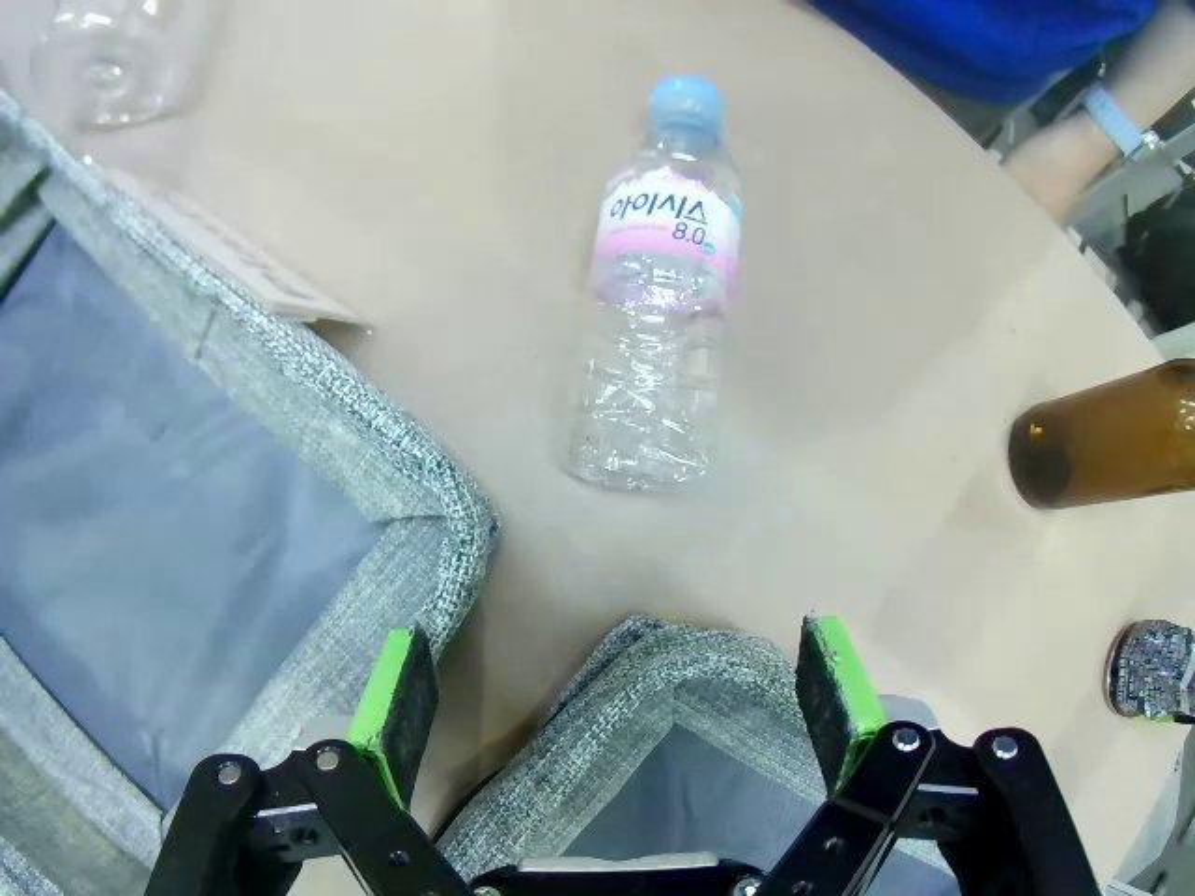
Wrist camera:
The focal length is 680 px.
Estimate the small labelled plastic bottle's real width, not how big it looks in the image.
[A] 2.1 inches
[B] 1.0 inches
[A]
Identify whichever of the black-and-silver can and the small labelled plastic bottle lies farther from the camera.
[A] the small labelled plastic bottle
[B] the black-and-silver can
[B]
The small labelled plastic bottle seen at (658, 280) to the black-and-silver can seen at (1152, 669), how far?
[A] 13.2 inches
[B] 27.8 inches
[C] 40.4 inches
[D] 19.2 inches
[A]
